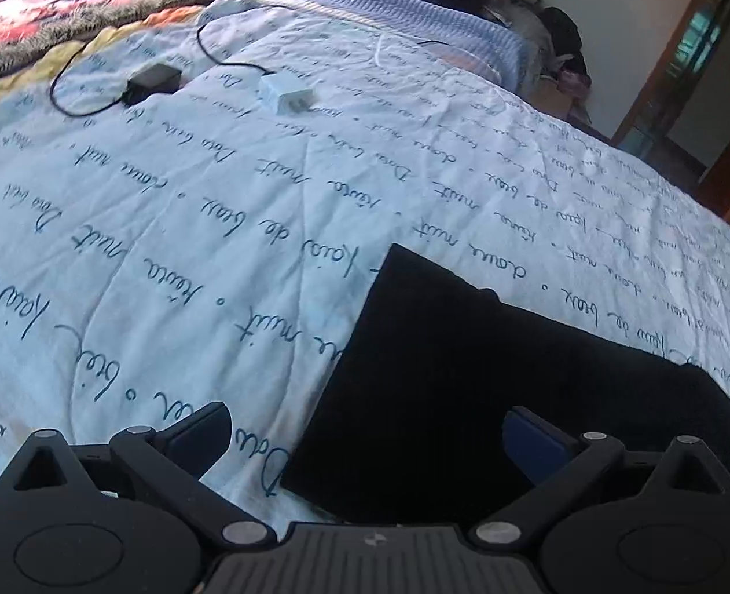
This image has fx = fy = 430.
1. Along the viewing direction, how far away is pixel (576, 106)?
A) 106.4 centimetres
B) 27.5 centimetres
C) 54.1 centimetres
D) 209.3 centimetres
D
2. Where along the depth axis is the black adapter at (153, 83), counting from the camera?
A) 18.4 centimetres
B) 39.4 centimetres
B
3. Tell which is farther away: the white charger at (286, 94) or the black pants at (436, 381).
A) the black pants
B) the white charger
B
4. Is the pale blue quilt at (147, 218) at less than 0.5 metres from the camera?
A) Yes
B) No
A
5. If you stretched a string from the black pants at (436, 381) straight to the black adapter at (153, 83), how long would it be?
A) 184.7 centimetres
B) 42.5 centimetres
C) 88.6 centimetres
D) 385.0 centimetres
B
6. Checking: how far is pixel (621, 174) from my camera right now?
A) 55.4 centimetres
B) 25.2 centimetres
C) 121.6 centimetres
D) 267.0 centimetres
A
